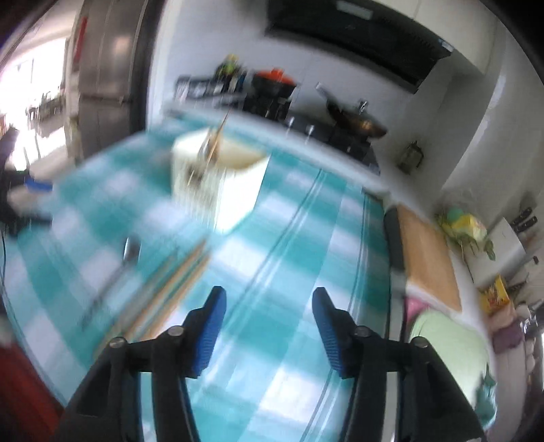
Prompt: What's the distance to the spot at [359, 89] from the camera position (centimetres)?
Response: around 87.4 cm

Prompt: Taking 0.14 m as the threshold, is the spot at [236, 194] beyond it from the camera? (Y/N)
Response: Y

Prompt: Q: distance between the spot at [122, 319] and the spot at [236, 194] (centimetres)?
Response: around 26.9 cm

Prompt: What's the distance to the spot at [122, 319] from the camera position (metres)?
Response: around 0.228 m

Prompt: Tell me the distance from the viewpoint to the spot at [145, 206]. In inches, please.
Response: around 14.9 in

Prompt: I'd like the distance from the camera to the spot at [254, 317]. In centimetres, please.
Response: around 29.8 cm

